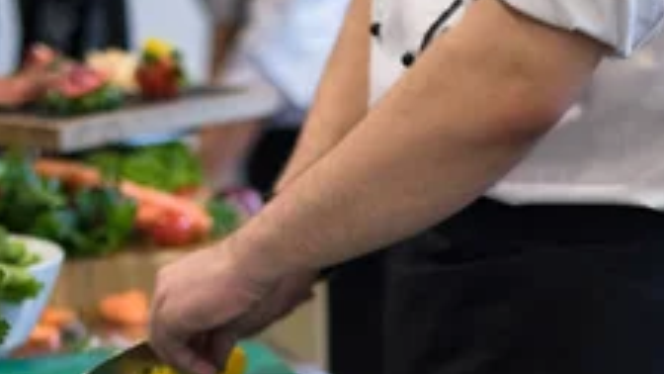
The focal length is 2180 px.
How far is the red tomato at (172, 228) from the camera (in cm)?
283.2
